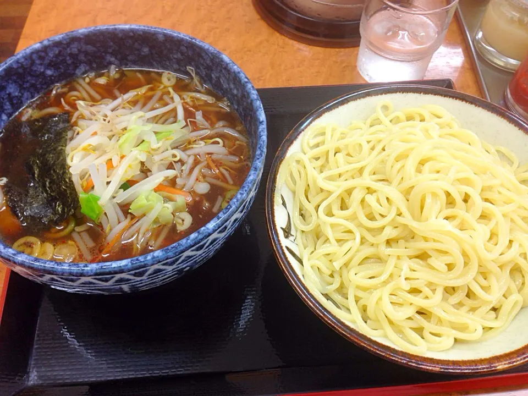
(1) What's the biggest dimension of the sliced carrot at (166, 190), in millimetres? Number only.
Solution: 48
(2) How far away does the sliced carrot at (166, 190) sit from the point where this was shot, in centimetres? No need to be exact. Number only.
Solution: 44
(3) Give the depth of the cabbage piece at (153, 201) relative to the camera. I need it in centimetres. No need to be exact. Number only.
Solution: 42
